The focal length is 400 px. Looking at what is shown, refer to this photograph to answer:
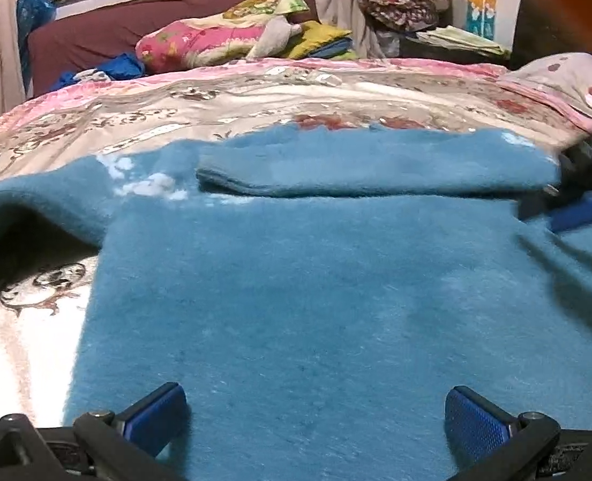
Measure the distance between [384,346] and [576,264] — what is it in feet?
0.555

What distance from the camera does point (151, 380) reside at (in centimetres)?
15.1

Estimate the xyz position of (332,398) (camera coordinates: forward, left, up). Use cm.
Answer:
(15.2, -1.4, -6.3)

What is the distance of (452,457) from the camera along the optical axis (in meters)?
0.127

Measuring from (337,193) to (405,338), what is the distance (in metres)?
0.146

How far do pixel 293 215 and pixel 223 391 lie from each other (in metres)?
0.136

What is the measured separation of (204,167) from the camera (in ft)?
1.007

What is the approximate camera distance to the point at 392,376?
0.527ft

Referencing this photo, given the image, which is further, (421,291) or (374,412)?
(421,291)

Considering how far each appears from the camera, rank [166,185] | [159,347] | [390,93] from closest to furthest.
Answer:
[159,347], [166,185], [390,93]

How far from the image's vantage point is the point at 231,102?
0.653 meters

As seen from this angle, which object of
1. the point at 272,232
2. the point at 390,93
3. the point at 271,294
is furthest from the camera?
the point at 390,93

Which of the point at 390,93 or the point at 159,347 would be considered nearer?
the point at 159,347

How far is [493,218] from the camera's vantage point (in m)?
0.270

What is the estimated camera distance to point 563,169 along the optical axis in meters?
0.174

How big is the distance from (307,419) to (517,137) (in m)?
0.423

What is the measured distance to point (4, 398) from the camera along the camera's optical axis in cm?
15.2

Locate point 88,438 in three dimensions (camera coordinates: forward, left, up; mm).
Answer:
(74, 48, -43)

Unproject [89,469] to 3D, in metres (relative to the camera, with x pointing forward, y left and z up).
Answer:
(0.076, 0.051, -0.053)

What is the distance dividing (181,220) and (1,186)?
0.125 meters

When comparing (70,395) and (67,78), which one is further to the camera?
(67,78)

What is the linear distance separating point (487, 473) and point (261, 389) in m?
0.107

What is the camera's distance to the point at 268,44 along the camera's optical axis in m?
1.574
